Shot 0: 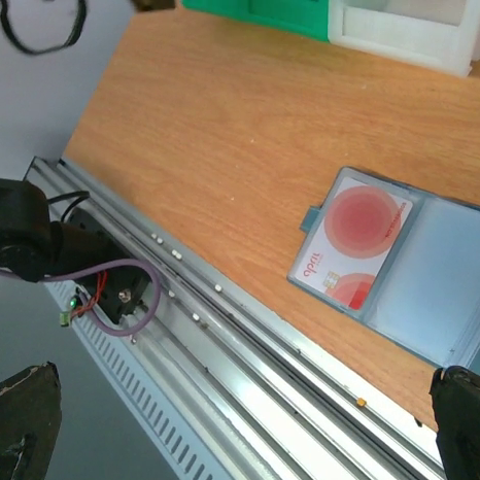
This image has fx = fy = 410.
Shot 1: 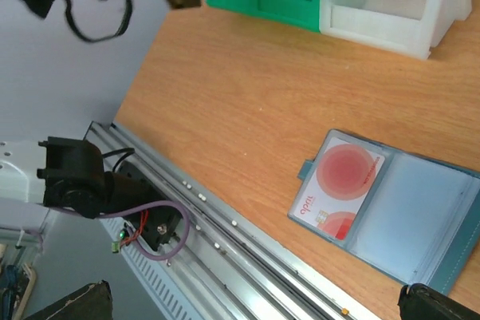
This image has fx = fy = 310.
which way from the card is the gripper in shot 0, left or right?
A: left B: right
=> A: left
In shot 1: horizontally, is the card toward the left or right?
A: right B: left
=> A: right
